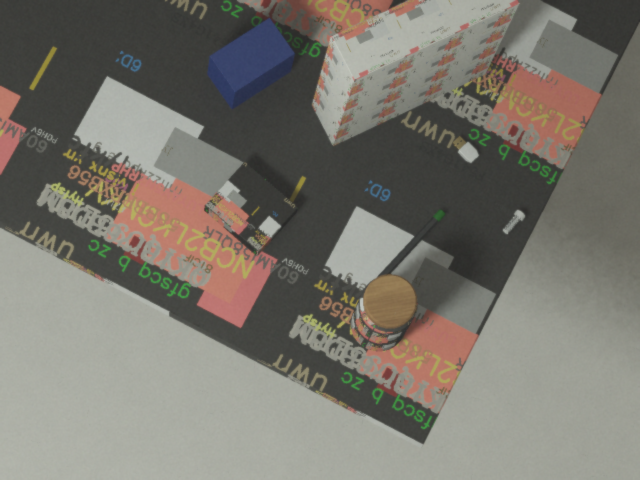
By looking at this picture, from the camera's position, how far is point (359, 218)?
318.3 centimetres

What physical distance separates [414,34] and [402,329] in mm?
332

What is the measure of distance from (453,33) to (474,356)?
106.2cm

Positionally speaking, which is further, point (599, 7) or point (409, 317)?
point (599, 7)

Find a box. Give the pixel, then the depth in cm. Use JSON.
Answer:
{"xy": [250, 208], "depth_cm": 314.7}

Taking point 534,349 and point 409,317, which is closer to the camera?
point 409,317

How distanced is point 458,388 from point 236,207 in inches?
34.24

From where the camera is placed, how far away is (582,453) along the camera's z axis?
3.92 m

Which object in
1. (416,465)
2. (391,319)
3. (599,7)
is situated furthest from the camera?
(416,465)

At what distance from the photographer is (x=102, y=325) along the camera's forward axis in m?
3.90

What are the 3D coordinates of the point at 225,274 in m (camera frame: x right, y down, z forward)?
(-0.109, 0.040, 3.156)

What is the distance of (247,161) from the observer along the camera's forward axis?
10.459 ft

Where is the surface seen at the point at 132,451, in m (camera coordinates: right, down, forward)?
(-0.264, 0.298, 3.869)

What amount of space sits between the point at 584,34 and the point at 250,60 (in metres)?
0.41

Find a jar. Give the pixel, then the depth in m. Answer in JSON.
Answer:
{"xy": [384, 312], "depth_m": 3.014}

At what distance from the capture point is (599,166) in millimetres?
4015

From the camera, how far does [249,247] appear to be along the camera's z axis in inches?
124.13

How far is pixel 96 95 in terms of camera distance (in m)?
3.19

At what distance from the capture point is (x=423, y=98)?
3192 mm
